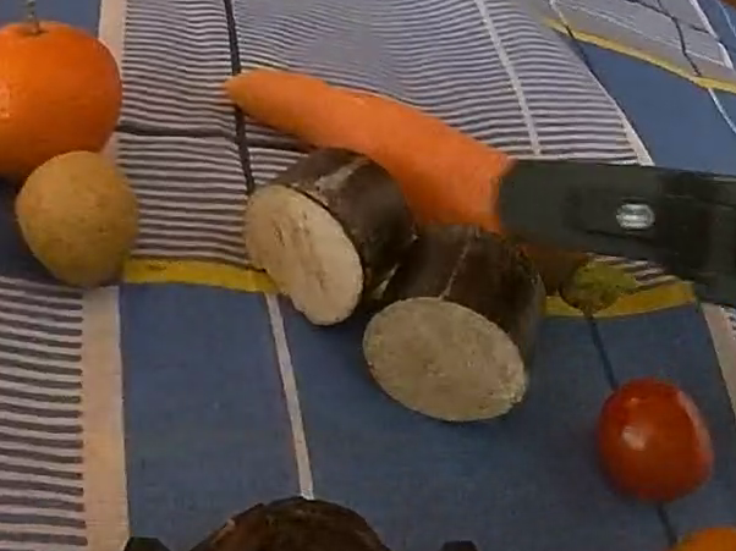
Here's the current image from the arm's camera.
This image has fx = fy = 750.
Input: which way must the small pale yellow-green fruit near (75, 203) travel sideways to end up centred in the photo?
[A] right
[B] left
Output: A
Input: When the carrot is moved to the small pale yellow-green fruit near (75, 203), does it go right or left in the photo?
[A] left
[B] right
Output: A
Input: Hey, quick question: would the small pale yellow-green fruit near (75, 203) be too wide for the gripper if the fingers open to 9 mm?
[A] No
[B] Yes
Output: B
